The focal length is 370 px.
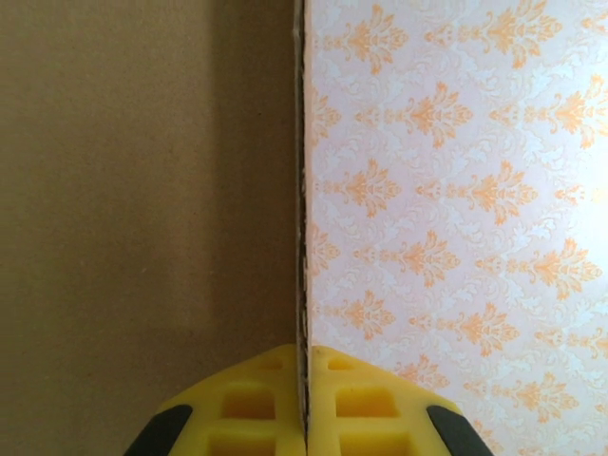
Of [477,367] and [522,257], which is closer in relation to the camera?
[522,257]

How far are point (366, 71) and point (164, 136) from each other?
0.968 feet

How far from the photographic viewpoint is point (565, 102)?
1.052 feet

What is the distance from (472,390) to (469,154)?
25.7 cm

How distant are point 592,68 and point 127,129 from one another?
370mm

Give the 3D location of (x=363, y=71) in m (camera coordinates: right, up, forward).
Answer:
(0.054, 0.149, 0.360)

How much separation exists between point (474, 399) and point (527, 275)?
6.02 inches

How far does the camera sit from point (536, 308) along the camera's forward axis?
36.7cm

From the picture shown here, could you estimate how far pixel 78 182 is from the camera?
110 millimetres

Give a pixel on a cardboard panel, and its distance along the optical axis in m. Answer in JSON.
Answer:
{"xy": [142, 189], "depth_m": 0.112}

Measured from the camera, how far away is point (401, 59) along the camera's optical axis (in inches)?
13.70

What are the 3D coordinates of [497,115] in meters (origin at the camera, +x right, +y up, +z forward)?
(0.173, 0.100, 0.337)

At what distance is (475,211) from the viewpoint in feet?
1.187

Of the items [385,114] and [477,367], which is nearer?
[385,114]

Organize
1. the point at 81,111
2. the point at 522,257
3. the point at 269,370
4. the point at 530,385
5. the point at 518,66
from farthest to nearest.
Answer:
the point at 530,385, the point at 522,257, the point at 518,66, the point at 81,111, the point at 269,370

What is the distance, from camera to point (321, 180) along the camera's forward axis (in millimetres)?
396

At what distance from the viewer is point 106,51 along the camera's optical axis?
10.6cm

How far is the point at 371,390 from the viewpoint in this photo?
71 mm
